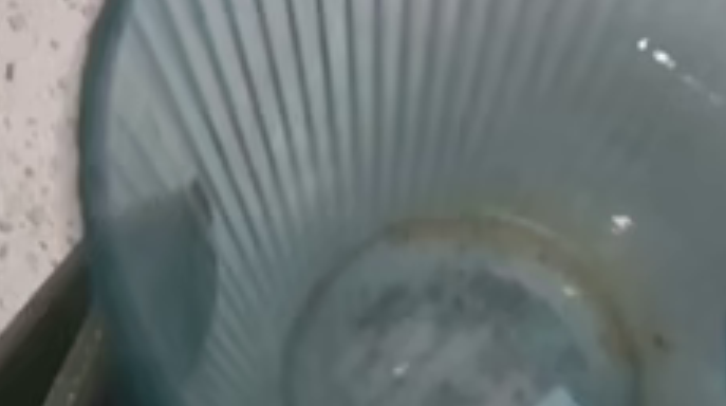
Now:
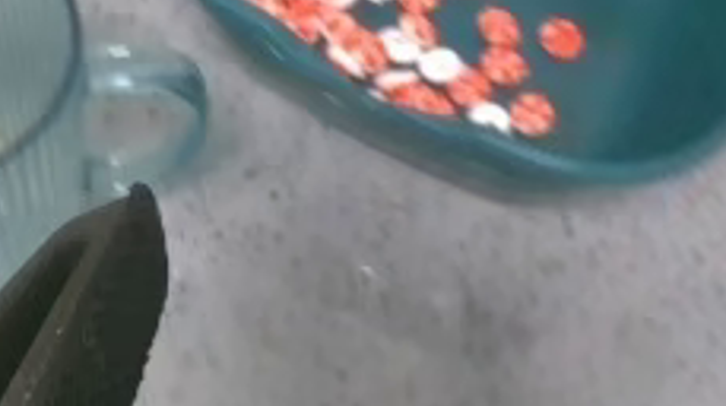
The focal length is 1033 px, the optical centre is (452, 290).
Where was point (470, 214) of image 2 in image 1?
out of view
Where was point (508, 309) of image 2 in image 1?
out of view
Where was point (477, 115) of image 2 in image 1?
out of view
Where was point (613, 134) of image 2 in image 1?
out of view
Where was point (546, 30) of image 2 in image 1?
out of view
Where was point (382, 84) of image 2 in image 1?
out of view
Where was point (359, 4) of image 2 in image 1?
out of view
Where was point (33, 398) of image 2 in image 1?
on the gripper
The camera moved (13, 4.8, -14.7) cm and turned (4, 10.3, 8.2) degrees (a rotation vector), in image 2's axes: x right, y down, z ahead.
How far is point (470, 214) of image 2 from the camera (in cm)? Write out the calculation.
Same point in image 1: out of view, so can't triangulate
Depth ≈ 37.4 cm
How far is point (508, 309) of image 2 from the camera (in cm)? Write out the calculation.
Same point in image 1: out of view, so can't triangulate
Depth ≈ 36.2 cm
